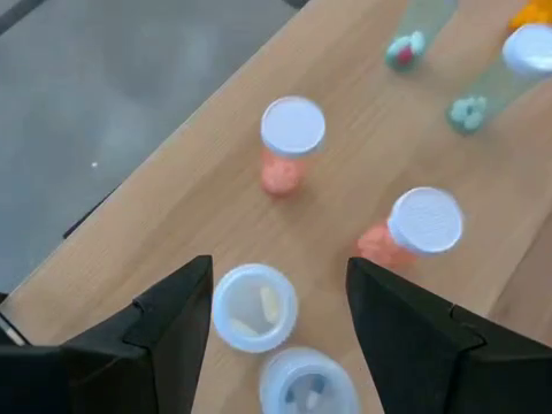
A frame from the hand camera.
(1) If only the gripper can be moved, which way, left or right, should it go in the camera image to line up with the cap seen at column 535, row 52?
1. right
2. left
Solution: 1
(2) Someone sees this photo reflected in a mirror. Which half, left or right, should they look at to find the cap seen at column 535, row 52?
1. left
2. right
Solution: 1
(3) With image rows numbered from the top starting at zero, is the row number of the pink bottle seen at column 292, row 120 smaller than that of the cap seen at column 535, row 52?
1. yes
2. no
Solution: 2
